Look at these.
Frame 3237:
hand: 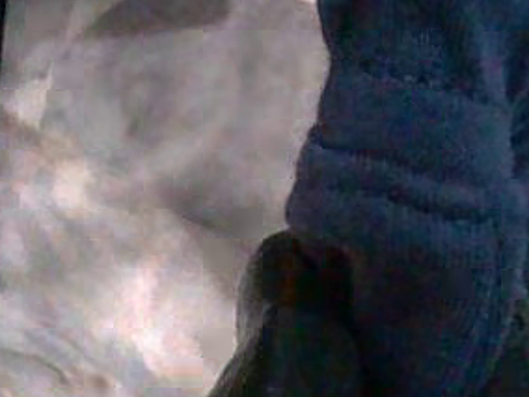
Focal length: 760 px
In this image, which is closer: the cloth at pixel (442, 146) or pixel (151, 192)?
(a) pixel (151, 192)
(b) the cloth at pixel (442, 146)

(b)

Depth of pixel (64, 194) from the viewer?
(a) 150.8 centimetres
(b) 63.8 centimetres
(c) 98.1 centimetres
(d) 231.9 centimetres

(c)

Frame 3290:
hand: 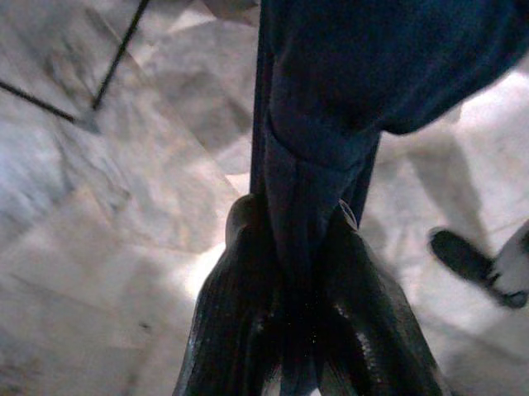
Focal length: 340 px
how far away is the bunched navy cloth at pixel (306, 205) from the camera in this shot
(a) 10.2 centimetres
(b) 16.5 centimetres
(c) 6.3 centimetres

(c)

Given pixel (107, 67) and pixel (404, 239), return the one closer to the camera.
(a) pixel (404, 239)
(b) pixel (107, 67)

(a)

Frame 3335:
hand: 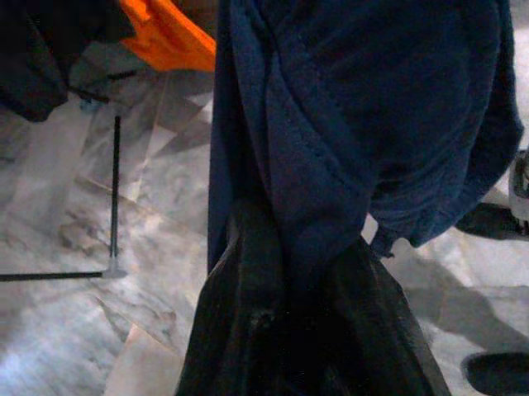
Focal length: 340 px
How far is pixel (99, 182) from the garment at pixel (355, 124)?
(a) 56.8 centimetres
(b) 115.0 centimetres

(b)

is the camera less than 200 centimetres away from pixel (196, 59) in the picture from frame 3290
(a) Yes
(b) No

(a)

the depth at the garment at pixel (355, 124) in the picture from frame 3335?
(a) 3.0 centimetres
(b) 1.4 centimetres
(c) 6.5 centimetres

(c)

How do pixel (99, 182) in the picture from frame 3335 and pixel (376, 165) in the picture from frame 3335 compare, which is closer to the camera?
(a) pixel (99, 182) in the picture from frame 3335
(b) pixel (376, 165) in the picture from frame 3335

(b)

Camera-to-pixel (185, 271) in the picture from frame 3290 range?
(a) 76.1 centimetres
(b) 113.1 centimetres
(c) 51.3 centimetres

(a)

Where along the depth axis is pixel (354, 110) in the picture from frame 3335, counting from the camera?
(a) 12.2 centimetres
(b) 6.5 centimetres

(b)

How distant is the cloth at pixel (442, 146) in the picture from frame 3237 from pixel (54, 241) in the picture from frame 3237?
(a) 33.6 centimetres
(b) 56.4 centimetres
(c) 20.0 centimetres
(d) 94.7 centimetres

(d)

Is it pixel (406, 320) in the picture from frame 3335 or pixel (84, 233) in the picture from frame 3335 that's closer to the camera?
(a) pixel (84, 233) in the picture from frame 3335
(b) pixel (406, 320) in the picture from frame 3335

(b)

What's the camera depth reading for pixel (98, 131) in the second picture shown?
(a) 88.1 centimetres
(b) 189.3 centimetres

(a)

